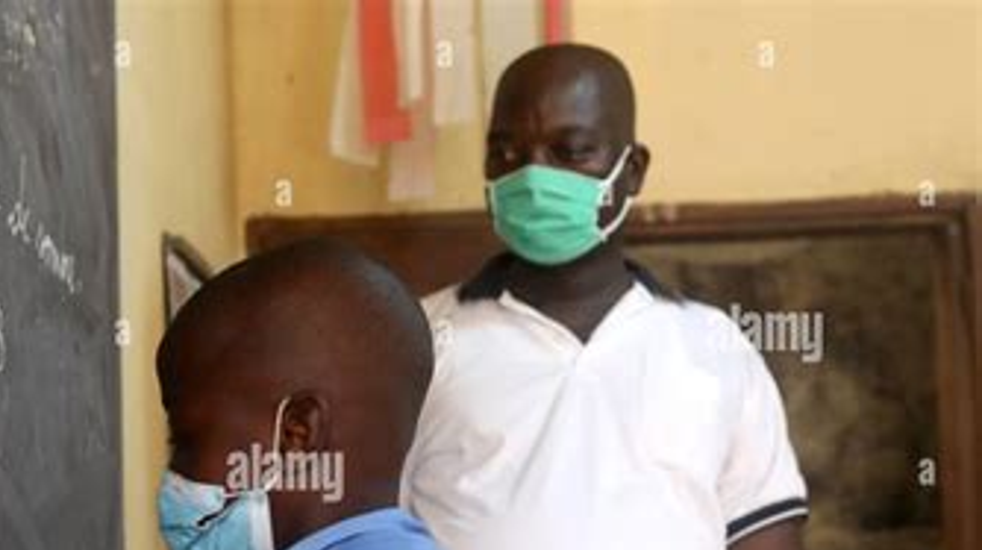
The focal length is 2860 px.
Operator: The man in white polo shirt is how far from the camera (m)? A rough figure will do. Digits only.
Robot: 2.7
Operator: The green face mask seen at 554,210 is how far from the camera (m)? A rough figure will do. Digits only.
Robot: 2.7
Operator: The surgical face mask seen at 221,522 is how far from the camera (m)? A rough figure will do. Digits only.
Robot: 2.1
